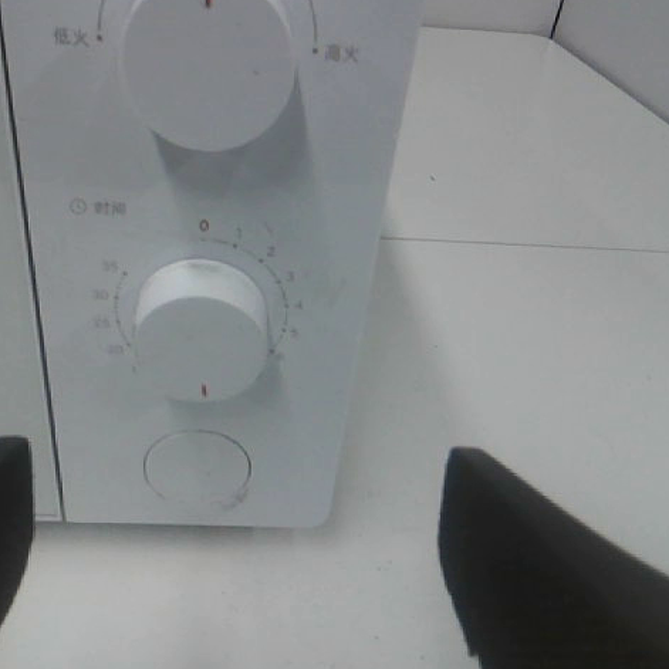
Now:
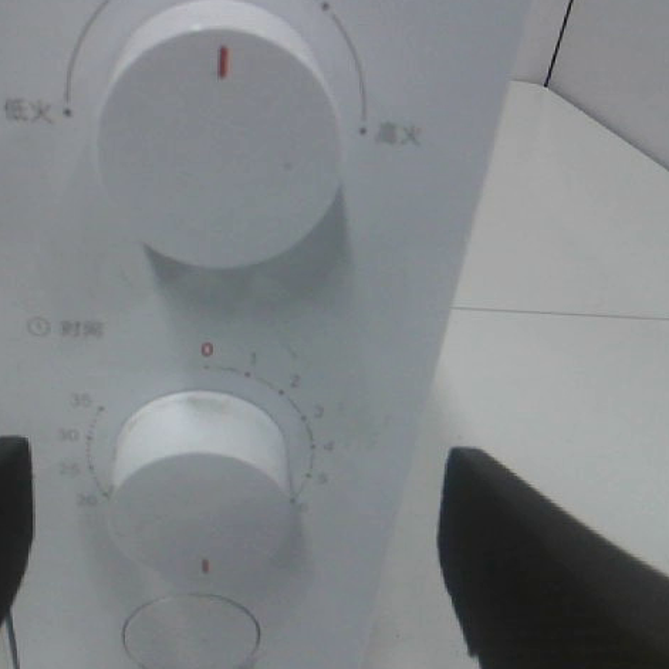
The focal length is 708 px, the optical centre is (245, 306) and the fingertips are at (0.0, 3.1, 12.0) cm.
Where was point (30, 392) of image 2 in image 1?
[72, 260]
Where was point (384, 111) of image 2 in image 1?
[330, 36]
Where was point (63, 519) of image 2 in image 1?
[97, 364]
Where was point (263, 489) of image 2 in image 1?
[245, 326]
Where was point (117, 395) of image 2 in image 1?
[136, 262]
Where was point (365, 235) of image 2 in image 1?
[320, 133]
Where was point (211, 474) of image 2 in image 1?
[206, 316]
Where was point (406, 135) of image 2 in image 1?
[348, 54]
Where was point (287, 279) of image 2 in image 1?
[263, 169]
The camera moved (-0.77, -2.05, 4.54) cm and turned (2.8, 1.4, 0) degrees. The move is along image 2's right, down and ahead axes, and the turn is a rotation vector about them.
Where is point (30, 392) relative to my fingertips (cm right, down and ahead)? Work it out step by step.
In image 1: (72, 260)
Lens distortion: small
Corrected for the turn = (72, 260) rotated by (-2.8, -1.4, 0) degrees = (54, 294)
Shift in y = 294 - 392 = -98 px
Pixels from centre = 294 - 306 = -12 px
Depth = (focal length × move down - pixels from centre × move ahead) / shift = (708 × (-2.05) - (-12) × 4.54) / (-98) = (-1451.4 - (-54.48)) / (-98) = -1396.92 / (-98) = 14.3 cm
Right of the camera = (x - centre x) × depth / focal length = (30 - 245) × 14.3 / 708 = -4.3 cm
Down from the camera = (y - centre y) × depth / focal length = (392 - 306) × 14.3 / 708 = 1.7 cm
Offset = (right, down, depth) - fingertips = (-4.3, 1.7, 14.3) - (0.0, 3.1, 12.0) = (-4.3, -1.4, 2.3) cm
If I closed now, would that point be between the fingertips? no
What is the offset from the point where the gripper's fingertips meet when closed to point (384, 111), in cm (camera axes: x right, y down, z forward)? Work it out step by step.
In image 1: (330, 36)
Lens distortion: small
Corrected for the turn = (330, 36) rotated by (-2.8, -1.4, 0) degrees = (311, 76)
Shift in x = 311 - 384 = -73 px
Pixels from centre = 311 - 245 = 66 px
Depth = (focal length × move right - pixels from centre × move ahead) / shift = (708 × (-0.77) - 66 × 4.54) / (-73) = (-545.16 - 299.64) / (-73) = -844.8 / (-73) = 11.6 cm
Right of the camera = (x - centre x) × depth / focal length = (384 - 245) × 11.6 / 708 = 2.3 cm
Down from the camera = (y - centre y) × depth / focal length = (111 - 306) × 11.6 / 708 = -3.2 cm
Offset = (right, down, depth) - fingertips = (2.3, -3.2, 11.6) - (0.0, 3.1, 12.0) = (2.3, -6.3, -0.4) cm
If I closed now, would that point be between the fingertips? no
